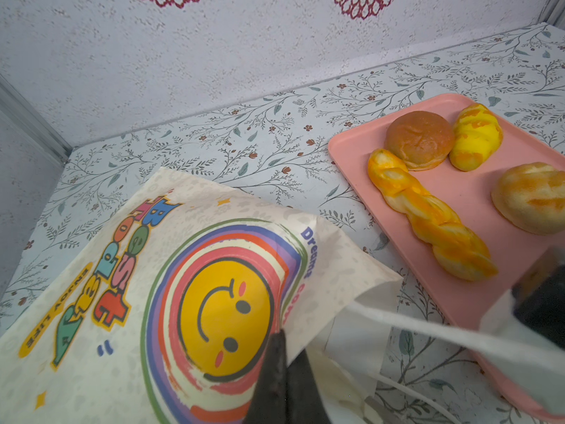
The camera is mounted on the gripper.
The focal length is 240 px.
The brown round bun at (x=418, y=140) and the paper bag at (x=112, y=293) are 38 cm apart.
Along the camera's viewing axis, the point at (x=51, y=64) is 45 cm out.
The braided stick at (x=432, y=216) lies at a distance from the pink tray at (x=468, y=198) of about 8 cm.
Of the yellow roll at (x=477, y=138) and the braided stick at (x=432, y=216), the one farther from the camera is the yellow roll.
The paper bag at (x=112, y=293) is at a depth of 15 cm.
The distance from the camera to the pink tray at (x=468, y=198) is 32 cm.
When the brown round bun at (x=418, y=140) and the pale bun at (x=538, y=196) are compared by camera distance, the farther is the brown round bun.
